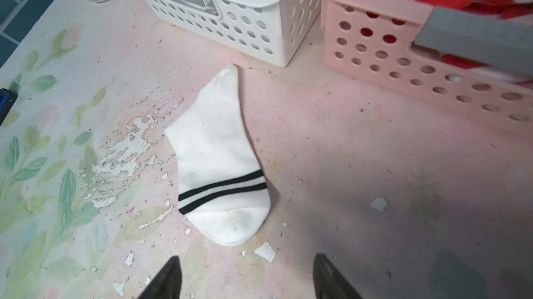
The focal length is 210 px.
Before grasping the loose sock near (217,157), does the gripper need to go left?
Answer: yep
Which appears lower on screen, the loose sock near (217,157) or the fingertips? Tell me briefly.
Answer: The fingertips are lower in the image.
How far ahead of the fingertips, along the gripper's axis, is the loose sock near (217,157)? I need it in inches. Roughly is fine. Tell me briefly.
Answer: Roughly 5 inches ahead of the tips.
